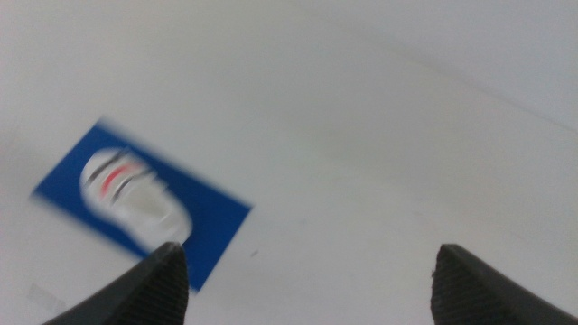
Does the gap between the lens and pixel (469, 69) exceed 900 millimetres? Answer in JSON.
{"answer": false}
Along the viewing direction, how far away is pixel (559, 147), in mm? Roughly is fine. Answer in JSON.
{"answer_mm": 554}
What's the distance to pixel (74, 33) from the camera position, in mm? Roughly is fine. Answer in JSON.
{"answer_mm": 517}
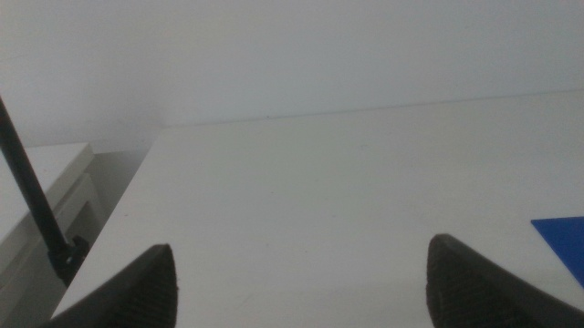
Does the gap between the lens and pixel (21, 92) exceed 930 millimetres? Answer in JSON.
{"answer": false}
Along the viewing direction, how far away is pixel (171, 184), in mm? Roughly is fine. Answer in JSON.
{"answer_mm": 496}
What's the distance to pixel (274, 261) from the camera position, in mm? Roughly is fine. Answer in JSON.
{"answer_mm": 358}
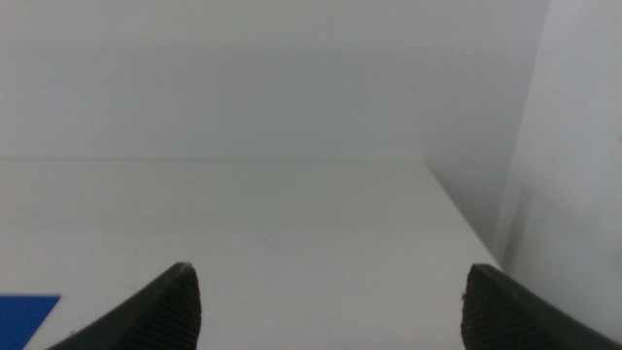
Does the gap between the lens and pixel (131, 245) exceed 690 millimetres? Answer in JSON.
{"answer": false}
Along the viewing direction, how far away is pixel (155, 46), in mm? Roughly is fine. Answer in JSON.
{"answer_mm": 593}
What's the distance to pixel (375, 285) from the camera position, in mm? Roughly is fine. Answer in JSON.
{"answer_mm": 411}
